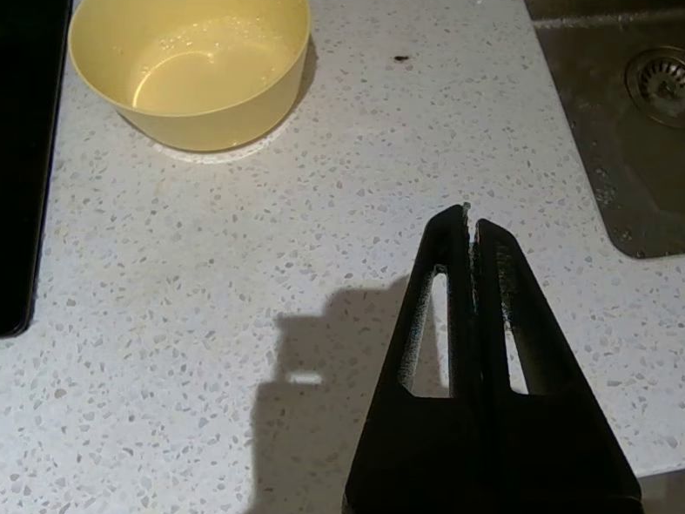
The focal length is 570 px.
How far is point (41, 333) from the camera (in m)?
0.270
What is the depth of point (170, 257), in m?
0.291
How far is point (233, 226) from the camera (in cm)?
30.1
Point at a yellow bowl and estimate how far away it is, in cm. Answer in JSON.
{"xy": [189, 45], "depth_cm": 34.8}
